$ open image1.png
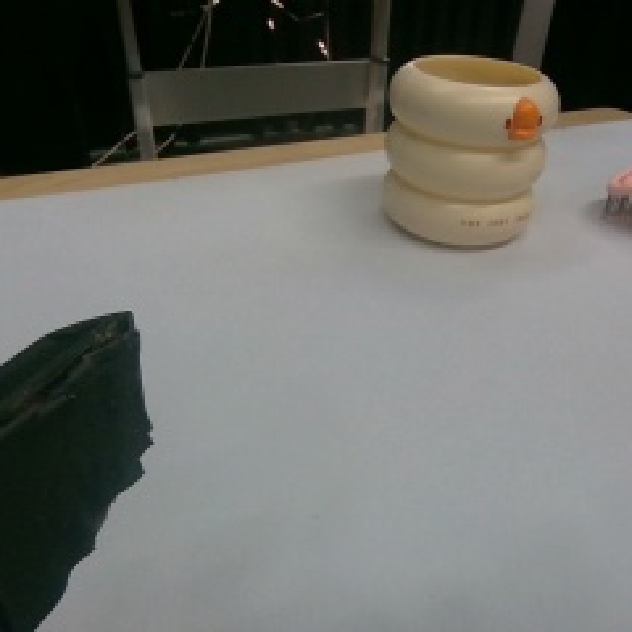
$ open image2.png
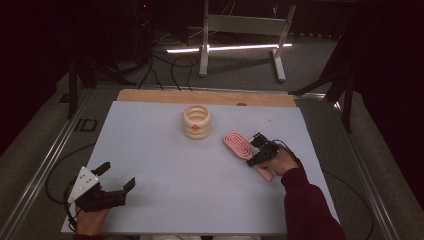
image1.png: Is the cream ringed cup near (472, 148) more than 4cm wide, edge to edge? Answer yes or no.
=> Yes.
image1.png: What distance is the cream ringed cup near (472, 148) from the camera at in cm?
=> 32.7cm.
